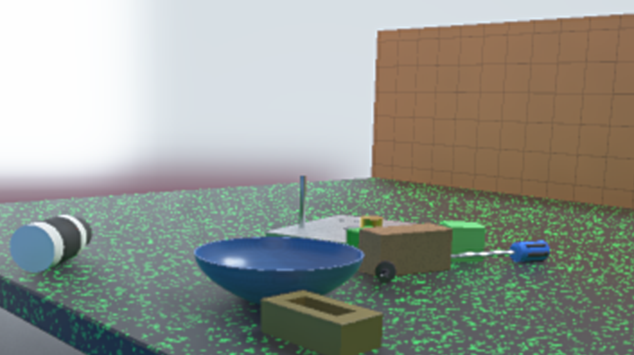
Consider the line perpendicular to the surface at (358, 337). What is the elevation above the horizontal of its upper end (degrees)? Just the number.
0

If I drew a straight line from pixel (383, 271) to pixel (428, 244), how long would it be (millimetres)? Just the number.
75

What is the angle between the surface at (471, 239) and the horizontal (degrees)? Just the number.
90

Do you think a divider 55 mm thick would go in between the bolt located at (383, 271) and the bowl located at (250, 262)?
No.

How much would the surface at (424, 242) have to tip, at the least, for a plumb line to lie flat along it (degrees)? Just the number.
0

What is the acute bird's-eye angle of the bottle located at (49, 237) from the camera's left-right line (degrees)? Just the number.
81

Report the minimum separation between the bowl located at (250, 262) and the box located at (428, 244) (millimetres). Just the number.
45

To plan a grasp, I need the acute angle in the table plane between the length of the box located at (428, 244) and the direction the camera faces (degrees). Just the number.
59

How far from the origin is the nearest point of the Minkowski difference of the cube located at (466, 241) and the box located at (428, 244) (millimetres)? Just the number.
27

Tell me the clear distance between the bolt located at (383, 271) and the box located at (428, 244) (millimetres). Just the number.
8

